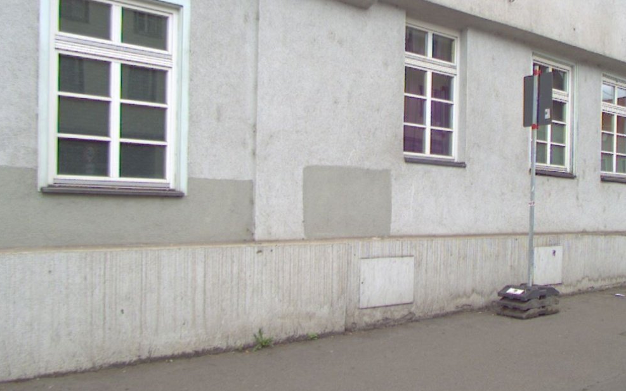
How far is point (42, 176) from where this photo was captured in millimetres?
5021

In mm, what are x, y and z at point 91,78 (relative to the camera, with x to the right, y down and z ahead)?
(-1820, -930, 5348)

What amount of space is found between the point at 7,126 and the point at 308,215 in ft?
9.17

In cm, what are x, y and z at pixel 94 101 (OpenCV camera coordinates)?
(-180, -74, 537)

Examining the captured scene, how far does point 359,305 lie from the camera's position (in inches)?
262

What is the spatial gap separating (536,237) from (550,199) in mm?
739

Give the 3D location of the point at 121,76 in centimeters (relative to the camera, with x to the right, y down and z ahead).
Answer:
(-160, -96, 544)

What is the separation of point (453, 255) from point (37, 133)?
4753 millimetres

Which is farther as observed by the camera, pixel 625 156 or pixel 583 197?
pixel 625 156

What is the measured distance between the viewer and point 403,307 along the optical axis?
23.1 ft

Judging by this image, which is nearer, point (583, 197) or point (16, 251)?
point (16, 251)

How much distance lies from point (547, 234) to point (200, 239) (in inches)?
207

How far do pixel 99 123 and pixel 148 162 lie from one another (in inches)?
20.0

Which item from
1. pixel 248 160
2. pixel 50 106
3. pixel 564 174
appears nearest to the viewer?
pixel 50 106

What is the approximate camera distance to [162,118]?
18.5 ft

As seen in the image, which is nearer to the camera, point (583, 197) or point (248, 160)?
point (248, 160)

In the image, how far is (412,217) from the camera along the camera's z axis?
24.0 feet

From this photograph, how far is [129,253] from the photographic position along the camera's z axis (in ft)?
17.2

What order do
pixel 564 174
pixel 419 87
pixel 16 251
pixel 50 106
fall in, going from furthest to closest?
pixel 564 174, pixel 419 87, pixel 50 106, pixel 16 251

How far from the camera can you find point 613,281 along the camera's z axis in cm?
986

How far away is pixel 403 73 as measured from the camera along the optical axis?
7.75 meters

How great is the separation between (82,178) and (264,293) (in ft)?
6.19

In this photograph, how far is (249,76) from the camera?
20.0ft
